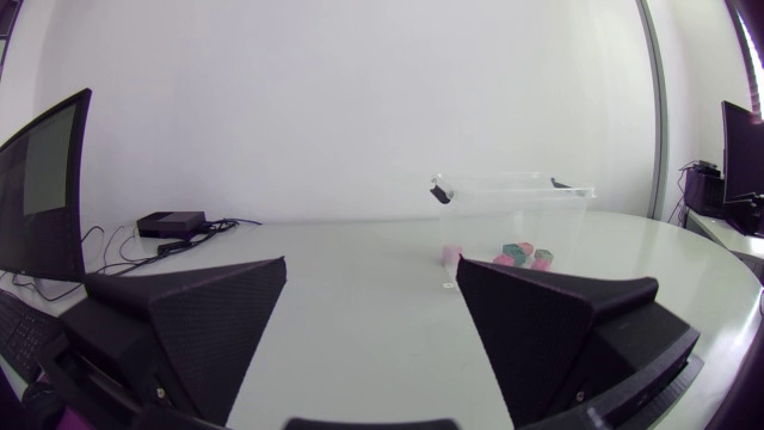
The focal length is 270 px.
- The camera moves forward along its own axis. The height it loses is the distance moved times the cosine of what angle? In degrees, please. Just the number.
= 73
